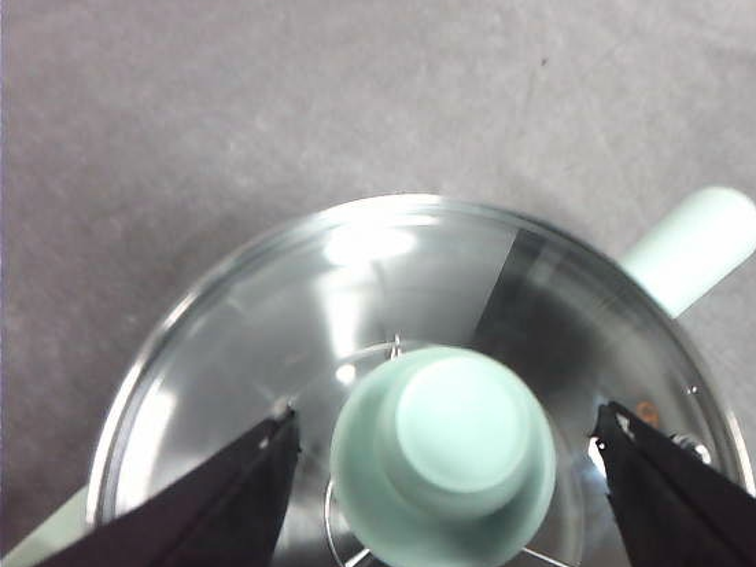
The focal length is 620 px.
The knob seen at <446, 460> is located 0.8 cm from the end effector's fingertips.
